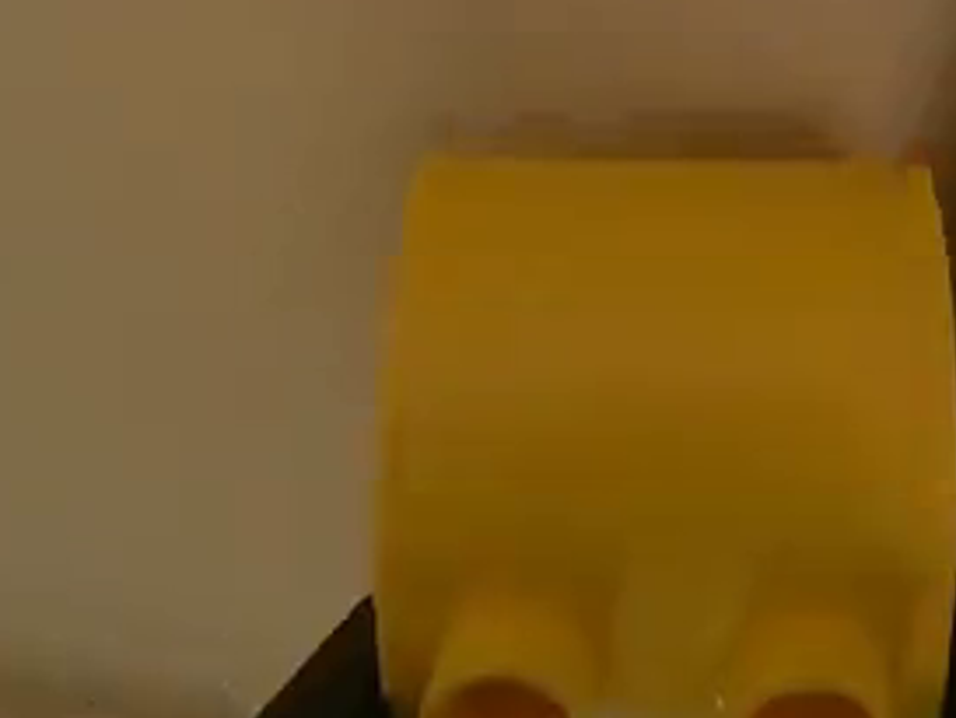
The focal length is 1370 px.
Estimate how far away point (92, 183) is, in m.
0.098
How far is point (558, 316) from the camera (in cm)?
7.6
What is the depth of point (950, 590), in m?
0.073
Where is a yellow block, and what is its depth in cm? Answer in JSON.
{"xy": [670, 495], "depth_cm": 7.4}
